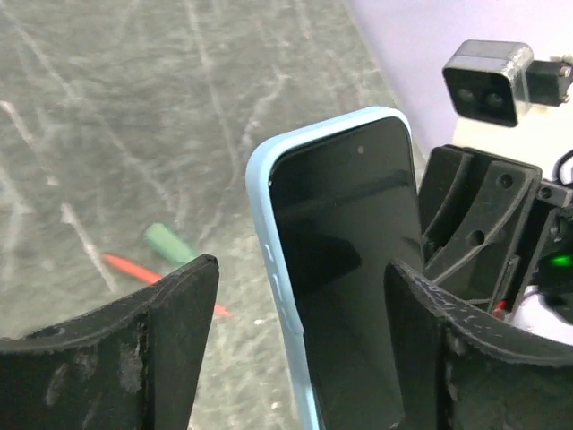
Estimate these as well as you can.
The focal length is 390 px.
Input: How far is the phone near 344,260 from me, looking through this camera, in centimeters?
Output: 14.9 cm.
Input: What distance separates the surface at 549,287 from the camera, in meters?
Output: 0.276 m.
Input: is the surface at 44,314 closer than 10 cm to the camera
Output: No.
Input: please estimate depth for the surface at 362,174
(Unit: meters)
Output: 0.145 m.
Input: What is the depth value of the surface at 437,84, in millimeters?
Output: 732 mm.
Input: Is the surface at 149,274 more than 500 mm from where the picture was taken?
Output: No.
